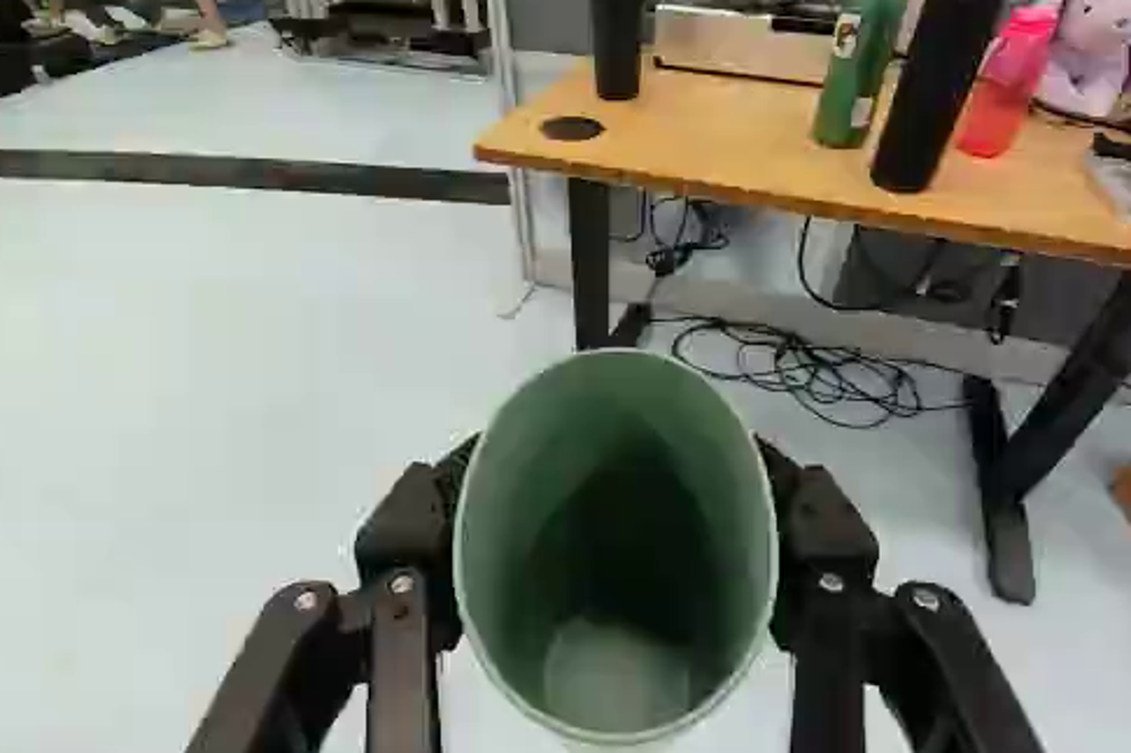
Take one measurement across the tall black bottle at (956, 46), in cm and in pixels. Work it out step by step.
True size ≈ 7.2 cm
Edges: (916, 26), (980, 59)
Apparent size = √((980 - 916)² + (59 - 26)²) = 72 px
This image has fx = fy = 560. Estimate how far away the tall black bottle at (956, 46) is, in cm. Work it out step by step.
Depth = focal length · true size / apparent size = 560 · 7.2 / 72 = 56.0 cm
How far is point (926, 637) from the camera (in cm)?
10.9
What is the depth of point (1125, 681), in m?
0.859
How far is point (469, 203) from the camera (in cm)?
209.2
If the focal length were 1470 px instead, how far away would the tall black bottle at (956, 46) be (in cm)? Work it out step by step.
Depth = focal length · true size / apparent size = 1470 · 7.2 / 72 = 147.0 cm
